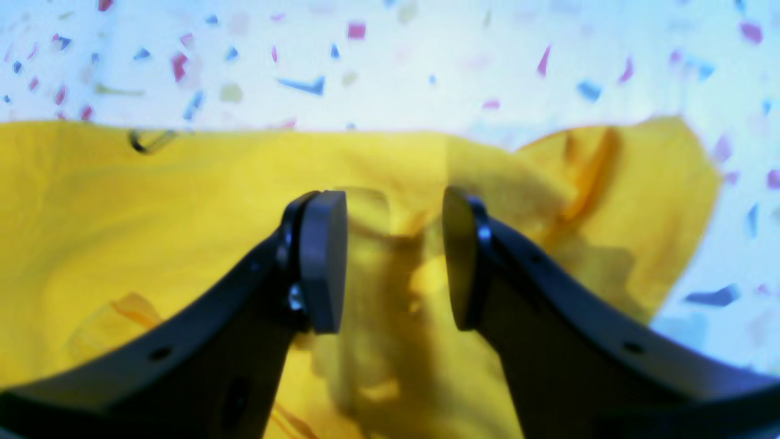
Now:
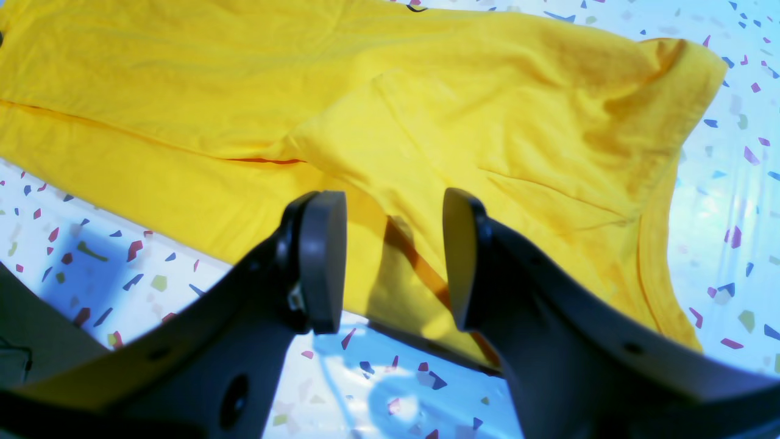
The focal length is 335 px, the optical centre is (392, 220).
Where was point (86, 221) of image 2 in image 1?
out of view
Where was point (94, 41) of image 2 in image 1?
out of view
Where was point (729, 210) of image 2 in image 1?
hidden
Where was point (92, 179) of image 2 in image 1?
out of view
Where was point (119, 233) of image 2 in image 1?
out of view
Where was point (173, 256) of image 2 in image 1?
out of view
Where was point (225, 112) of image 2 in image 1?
out of view
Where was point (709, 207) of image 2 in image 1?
hidden
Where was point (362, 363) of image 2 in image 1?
out of view
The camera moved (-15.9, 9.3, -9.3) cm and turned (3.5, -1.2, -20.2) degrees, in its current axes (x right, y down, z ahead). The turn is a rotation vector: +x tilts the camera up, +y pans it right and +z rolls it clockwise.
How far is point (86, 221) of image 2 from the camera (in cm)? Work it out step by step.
Same point in image 1: out of view, so can't triangulate
Depth by eye ≈ 24.5 cm
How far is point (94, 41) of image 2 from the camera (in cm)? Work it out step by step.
Same point in image 1: out of view, so can't triangulate
Depth by eye ≈ 28.6 cm
